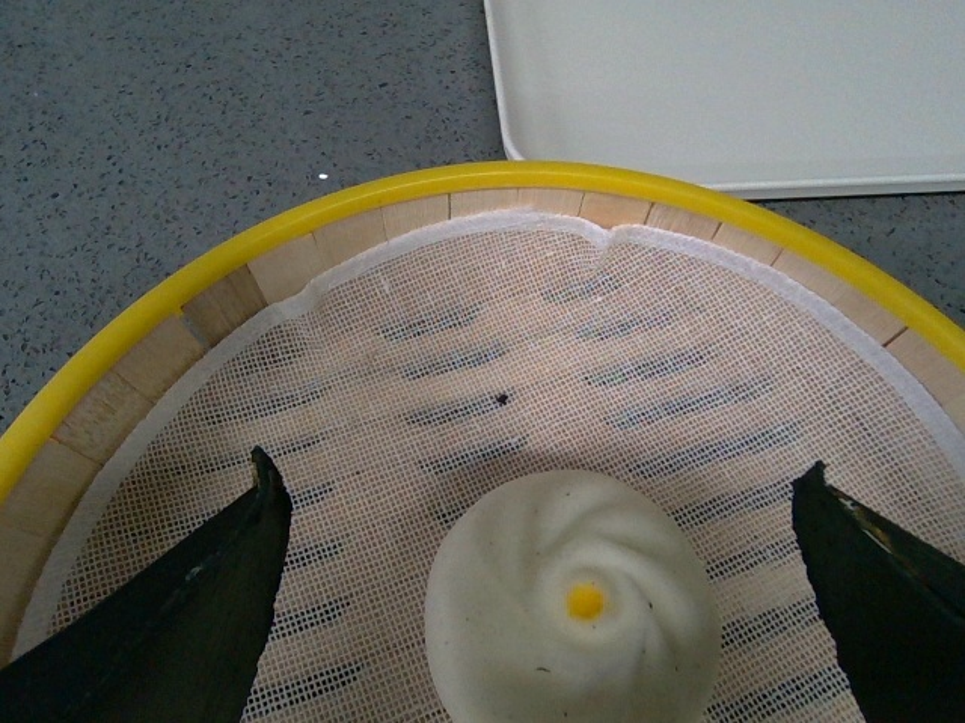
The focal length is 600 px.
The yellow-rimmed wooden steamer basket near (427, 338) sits 16 cm from the camera.
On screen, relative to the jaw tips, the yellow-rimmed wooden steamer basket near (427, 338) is higher.
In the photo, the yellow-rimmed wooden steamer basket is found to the left of the gripper.
